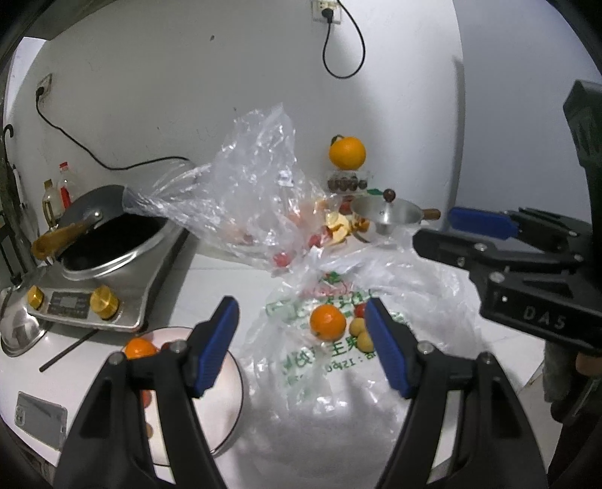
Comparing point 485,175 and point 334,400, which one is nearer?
point 334,400

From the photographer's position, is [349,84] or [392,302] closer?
[392,302]

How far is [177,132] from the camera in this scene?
1.705 feet

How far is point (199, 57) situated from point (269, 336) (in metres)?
0.685

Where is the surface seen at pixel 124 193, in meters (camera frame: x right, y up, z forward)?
(-0.342, 0.097, 0.347)

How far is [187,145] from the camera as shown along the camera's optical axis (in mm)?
546

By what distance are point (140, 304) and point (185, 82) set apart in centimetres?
57.6

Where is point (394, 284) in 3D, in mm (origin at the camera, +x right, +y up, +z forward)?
(149, -65, 335)

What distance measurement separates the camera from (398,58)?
534 mm

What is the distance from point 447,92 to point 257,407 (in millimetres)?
1063

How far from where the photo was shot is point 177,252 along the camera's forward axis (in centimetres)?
43.2

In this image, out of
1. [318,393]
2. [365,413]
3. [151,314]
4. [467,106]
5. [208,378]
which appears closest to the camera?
[208,378]

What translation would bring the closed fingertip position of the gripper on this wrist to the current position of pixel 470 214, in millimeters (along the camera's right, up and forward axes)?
(125, 55, 4)

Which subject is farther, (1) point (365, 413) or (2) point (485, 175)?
(2) point (485, 175)

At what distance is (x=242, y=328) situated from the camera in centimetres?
29.1

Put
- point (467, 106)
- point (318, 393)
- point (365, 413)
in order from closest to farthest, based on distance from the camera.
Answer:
point (365, 413) < point (318, 393) < point (467, 106)

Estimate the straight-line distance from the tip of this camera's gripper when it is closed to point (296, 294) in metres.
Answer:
0.190

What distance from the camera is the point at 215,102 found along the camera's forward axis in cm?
51.1

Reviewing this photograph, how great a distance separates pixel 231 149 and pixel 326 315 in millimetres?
275

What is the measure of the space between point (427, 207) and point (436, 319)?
2.304ft

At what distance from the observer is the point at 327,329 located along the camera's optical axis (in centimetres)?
25.3

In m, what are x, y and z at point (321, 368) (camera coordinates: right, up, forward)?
(0.025, -0.142, 0.234)

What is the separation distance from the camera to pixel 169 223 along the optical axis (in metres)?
0.378

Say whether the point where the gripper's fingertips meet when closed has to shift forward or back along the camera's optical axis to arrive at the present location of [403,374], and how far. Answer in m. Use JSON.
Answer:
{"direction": "back", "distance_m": 0.067}

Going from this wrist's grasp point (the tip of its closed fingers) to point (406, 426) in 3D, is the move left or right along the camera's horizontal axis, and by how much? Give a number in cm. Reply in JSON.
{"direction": "right", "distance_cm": 2.9}

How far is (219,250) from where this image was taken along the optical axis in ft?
1.548

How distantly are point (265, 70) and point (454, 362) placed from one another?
0.691m
